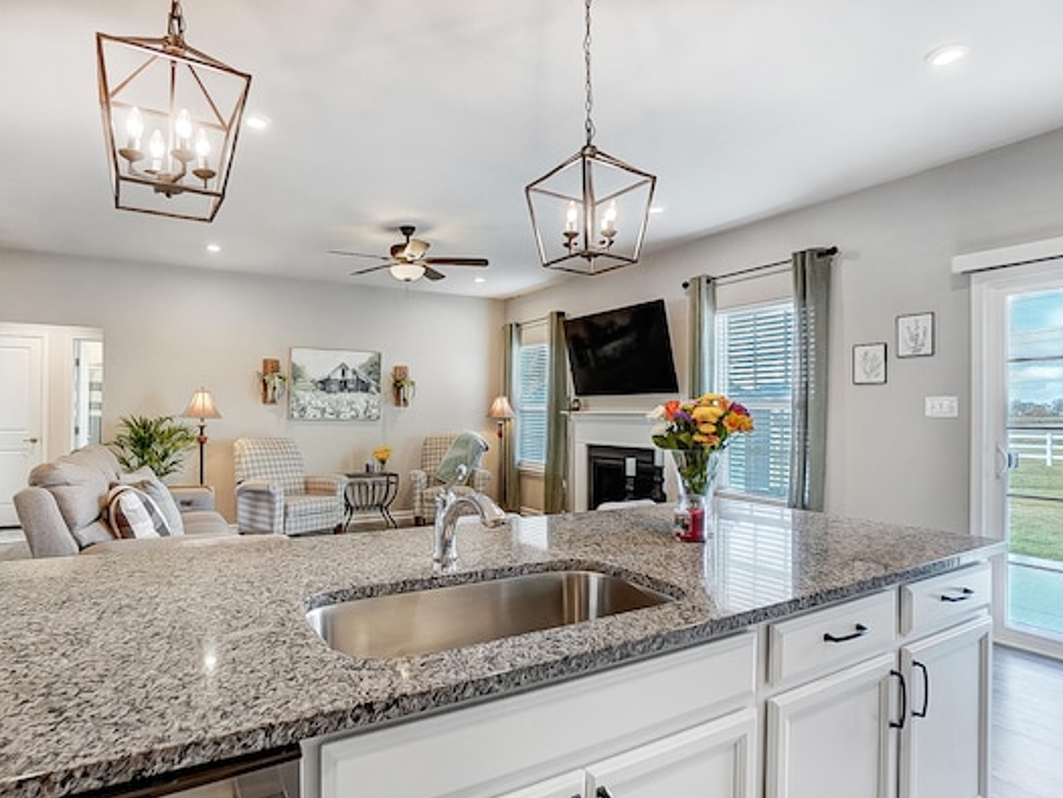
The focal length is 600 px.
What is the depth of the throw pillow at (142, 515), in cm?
308.4
